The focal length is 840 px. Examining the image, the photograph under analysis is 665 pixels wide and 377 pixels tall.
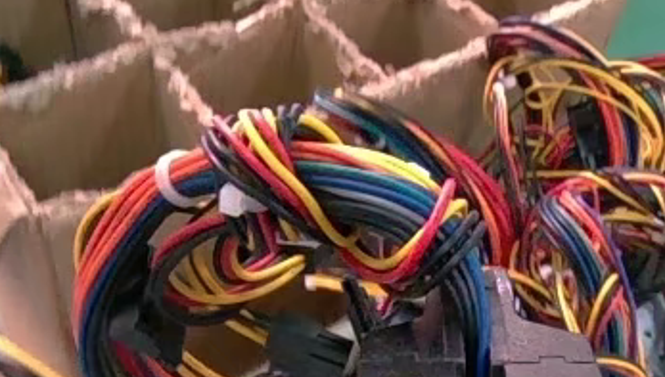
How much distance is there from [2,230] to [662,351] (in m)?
0.294

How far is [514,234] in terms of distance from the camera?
13.71 inches

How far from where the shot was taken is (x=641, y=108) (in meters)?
0.402

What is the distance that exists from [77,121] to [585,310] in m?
0.276

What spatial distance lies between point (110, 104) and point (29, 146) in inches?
1.76

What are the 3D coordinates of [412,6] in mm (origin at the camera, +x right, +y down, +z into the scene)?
(52, -113, 540)

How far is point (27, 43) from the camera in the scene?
50.8 cm

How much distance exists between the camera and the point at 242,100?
1.630ft

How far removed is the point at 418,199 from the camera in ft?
0.447

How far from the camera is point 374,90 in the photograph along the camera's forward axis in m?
0.433

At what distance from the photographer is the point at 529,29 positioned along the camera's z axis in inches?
16.18

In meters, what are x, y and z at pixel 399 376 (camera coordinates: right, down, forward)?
(0.010, 0.029, 0.126)

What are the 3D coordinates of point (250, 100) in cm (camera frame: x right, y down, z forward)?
(-4.6, -4.9, 50.1)

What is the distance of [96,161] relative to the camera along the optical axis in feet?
1.511

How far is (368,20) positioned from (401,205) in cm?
40.7

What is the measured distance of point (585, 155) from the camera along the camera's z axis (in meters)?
0.429
